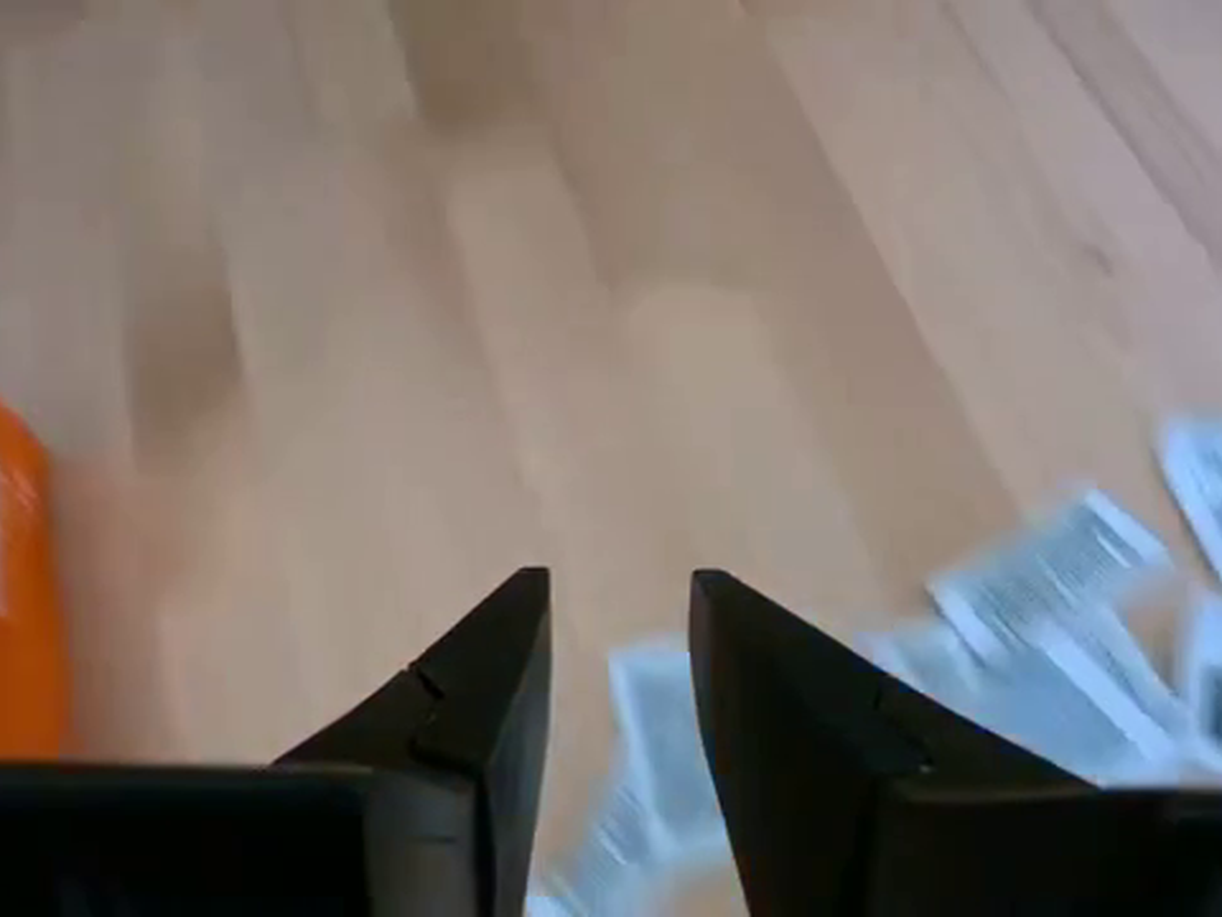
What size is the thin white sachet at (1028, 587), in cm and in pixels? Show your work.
Real span ≈ 6.3 cm
Opposite edges: (954, 629), (1141, 524)
Span in the image = √((1141 - 954)² + (629 - 524)²) = 214 px
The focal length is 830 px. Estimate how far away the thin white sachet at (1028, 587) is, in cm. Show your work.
Distance from the camera = focal length · real span / span in the image = 830 · 6.3 / 214 = 24.4 cm
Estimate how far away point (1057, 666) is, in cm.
22.3
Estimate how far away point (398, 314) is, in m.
0.309
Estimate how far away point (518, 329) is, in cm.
29.8
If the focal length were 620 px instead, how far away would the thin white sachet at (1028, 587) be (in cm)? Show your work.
Distance from the camera = focal length · real span / span in the image = 620 · 6.3 / 214 = 18.3 cm
